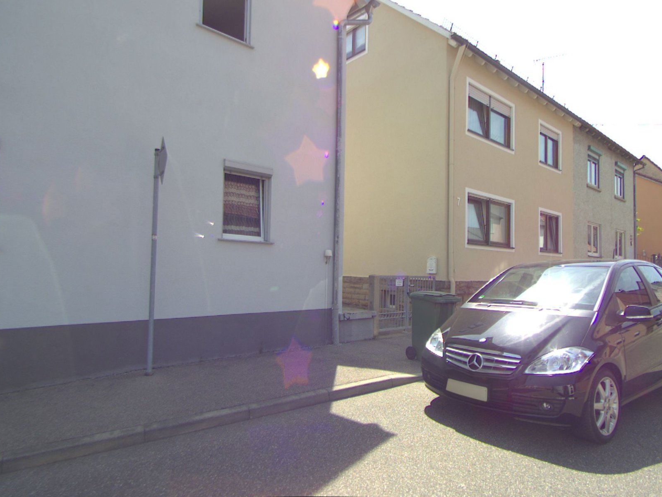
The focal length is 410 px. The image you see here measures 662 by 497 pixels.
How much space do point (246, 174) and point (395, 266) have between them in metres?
5.48

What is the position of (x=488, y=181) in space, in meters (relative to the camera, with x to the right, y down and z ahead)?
(4.36, -1.79, 11.49)

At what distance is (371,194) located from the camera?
11821 millimetres

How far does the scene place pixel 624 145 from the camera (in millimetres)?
18690

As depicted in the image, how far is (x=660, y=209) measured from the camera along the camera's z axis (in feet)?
87.2

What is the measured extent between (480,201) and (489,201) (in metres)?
0.55

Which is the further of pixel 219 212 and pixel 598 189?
pixel 598 189

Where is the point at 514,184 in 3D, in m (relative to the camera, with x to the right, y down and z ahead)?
(5.58, -1.85, 12.59)

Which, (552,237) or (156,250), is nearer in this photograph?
(156,250)

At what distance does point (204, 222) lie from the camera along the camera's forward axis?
19.4 ft

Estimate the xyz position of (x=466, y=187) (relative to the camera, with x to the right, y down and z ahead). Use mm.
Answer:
(3566, -1536, 10871)

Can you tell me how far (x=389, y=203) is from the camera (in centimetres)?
1131

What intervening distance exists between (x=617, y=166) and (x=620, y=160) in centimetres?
71

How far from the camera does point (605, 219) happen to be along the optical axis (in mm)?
18336

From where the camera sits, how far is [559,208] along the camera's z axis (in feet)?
48.9

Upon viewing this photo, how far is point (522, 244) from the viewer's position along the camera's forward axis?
42.3 feet

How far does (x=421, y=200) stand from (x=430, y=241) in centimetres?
105

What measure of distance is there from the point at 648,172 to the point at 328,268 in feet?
120

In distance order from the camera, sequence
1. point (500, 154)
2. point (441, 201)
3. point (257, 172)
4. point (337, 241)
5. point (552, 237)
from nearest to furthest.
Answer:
point (257, 172), point (337, 241), point (441, 201), point (500, 154), point (552, 237)

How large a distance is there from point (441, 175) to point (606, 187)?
503 inches

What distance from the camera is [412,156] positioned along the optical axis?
10.8 metres

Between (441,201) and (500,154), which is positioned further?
(500,154)

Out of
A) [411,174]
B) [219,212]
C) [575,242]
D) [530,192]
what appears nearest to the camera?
[219,212]
